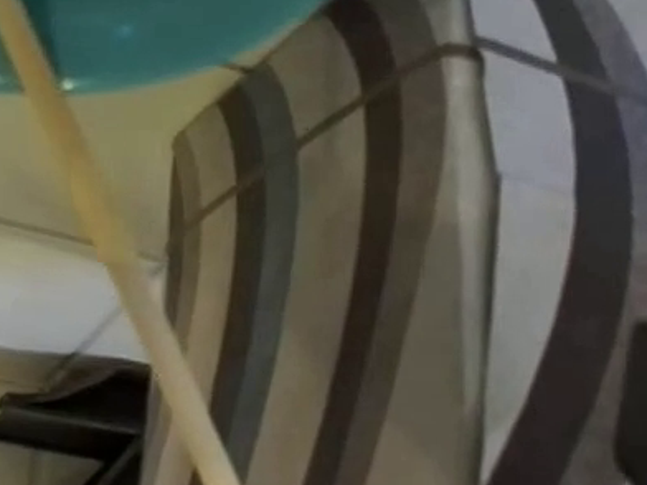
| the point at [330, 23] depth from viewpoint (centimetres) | 26.3 |
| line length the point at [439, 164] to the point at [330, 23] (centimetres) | 5.7 |
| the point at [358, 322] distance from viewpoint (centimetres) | 22.7 |
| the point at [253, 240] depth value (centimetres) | 26.6 |
